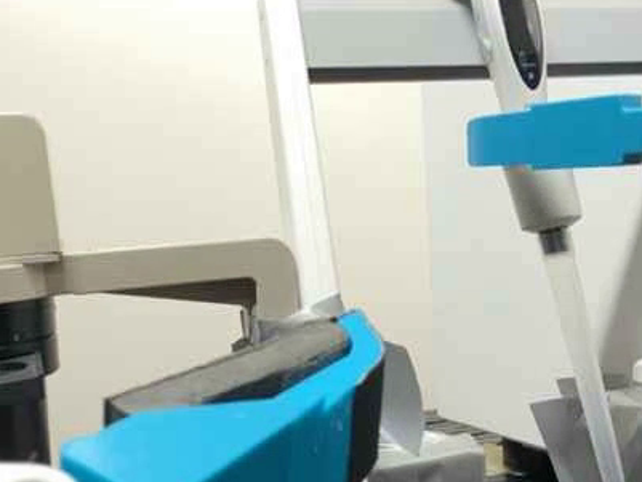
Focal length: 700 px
Query: Need the closer of pixel (x=607, y=210) and pixel (x=391, y=268) to the camera.
Result: pixel (x=607, y=210)
Query: Need the closer of pixel (x=68, y=173) and pixel (x=442, y=92) to the camera.
Result: pixel (x=442, y=92)
Query: Need the closer of pixel (x=276, y=10) and pixel (x=492, y=465) to the camera.
Result: pixel (x=276, y=10)
Query: What's the z-distance of pixel (x=439, y=104) from the camera? Measure in cm.
Result: 75.0 centimetres
Query: What is the direct line distance between pixel (x=442, y=92) and pixel (x=68, y=173)? Measure in cm.
Result: 57.3 centimetres
